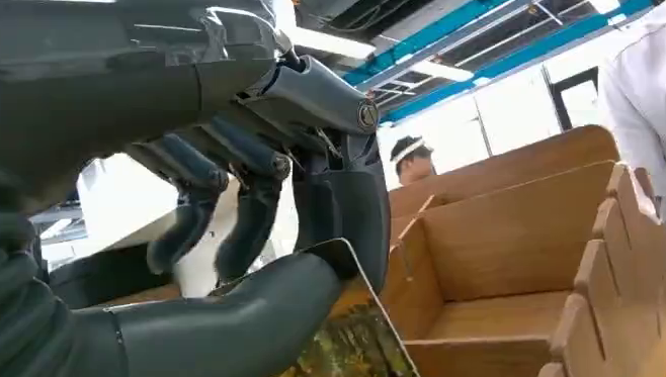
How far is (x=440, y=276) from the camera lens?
0.229 metres

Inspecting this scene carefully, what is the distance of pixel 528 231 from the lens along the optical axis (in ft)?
0.643

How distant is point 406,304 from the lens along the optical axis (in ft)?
0.683

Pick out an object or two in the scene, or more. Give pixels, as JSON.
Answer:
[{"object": "card", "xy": [349, 354]}]

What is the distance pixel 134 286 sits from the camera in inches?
39.50

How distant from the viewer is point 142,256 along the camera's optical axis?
1039 mm

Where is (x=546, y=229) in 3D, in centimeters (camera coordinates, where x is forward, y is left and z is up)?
(19.1, -9.5, -1.9)

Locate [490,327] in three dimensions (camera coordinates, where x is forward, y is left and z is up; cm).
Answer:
(19.3, -7.2, -6.4)

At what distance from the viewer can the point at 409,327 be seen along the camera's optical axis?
0.675ft

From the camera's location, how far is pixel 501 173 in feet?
0.735

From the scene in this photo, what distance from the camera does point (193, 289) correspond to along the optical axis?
1.010m
